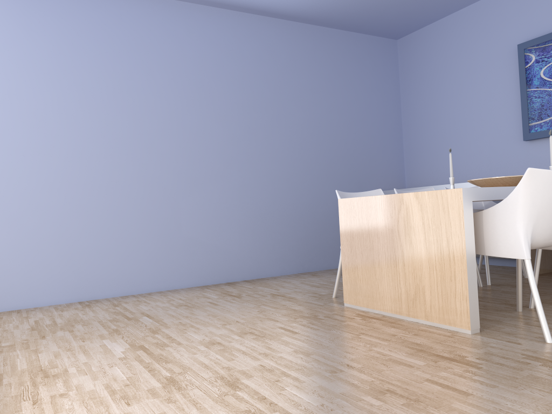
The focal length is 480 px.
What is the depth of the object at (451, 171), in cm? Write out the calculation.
Edge pixels: (451, 149), (452, 188)
True size ≈ 29.8 cm
Size in the image = sqrt((452 - 451)^2 + (188 - 149)^2) = 39 px
Distance = focal length * true size / size in the image = 480 * 29.8 / 39 = 366.8 cm
